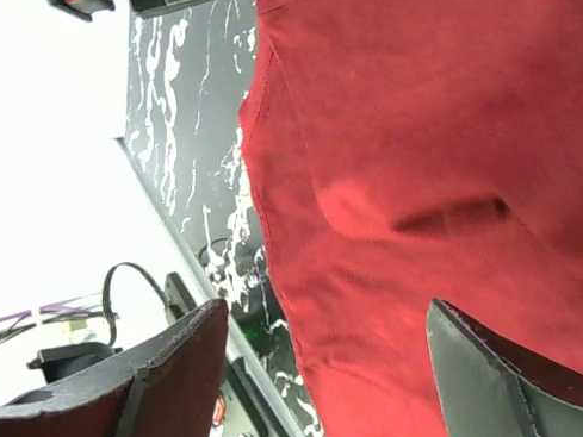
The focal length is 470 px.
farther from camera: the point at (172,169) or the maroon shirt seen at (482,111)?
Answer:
The point at (172,169)
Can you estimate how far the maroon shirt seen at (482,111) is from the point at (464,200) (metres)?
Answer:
0.035 metres
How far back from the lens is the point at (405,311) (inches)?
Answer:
8.7 inches
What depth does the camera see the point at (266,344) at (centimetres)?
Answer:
36.2 centimetres
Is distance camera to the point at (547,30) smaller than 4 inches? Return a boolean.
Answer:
False
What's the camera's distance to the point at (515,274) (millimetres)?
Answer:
170 millimetres
